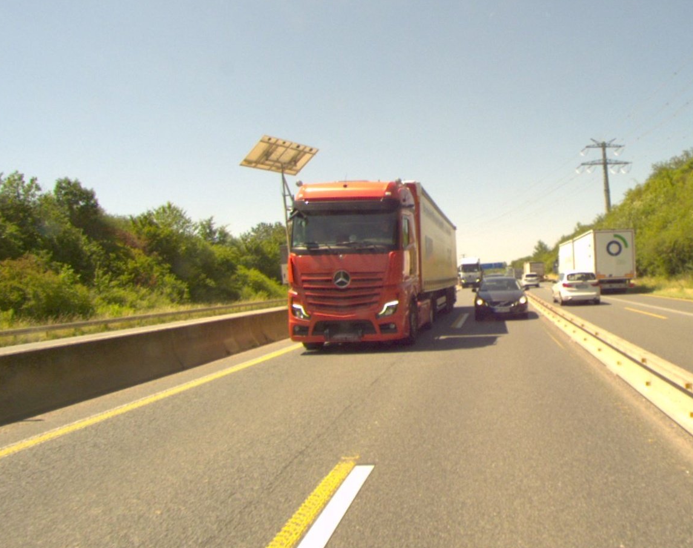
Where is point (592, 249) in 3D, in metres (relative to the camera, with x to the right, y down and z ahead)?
(15.11, -1.53, 31.32)

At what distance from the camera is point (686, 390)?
4.61 m

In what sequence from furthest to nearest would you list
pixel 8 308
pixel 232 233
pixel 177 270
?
pixel 232 233 → pixel 177 270 → pixel 8 308

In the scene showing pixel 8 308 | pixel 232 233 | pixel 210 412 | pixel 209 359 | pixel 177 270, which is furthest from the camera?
pixel 232 233

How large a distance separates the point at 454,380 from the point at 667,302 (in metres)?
18.5

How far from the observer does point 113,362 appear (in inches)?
391

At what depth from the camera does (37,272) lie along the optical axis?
4039 centimetres

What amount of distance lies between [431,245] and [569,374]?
8471 mm

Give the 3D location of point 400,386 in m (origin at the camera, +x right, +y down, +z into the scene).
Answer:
(0.89, 1.73, 8.52)

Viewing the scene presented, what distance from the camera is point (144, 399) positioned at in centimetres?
925

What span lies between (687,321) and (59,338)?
32.2 meters

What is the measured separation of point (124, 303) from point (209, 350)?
121ft

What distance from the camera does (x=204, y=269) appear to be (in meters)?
63.6

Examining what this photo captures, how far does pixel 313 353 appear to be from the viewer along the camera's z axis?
13.0 metres

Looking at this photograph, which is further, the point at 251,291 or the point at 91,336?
the point at 251,291

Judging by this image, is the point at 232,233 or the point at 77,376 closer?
the point at 77,376

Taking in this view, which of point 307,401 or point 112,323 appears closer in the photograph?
point 307,401

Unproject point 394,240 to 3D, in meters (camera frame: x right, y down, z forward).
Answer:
(1.11, -0.70, 11.64)

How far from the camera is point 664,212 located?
42726 mm

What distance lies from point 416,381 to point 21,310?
123 feet

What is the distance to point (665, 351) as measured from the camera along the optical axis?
9565 millimetres

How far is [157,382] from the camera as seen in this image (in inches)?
418

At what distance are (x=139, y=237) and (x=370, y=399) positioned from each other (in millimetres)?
54115
